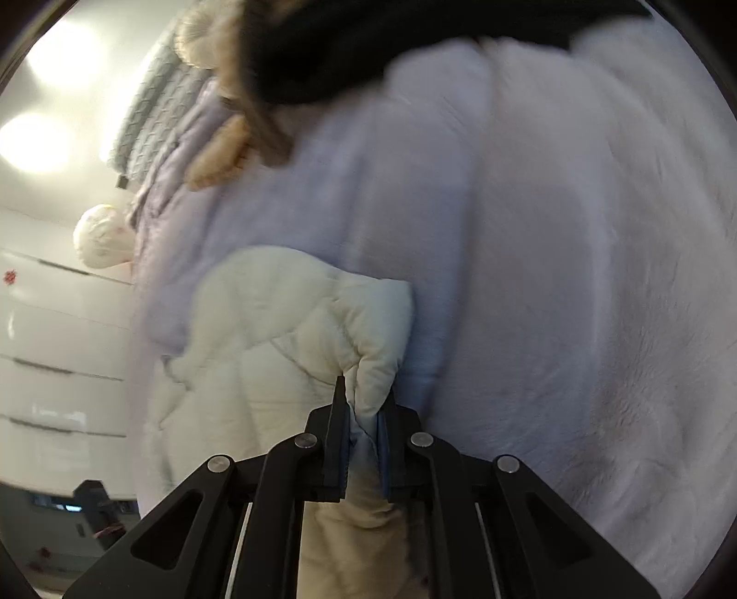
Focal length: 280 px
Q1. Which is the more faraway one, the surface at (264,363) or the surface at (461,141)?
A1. the surface at (264,363)

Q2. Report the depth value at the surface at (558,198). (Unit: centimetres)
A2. about 7.9 cm

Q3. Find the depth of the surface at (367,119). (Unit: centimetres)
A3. about 16.0 cm

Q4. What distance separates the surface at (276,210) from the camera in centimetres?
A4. about 22.4 cm

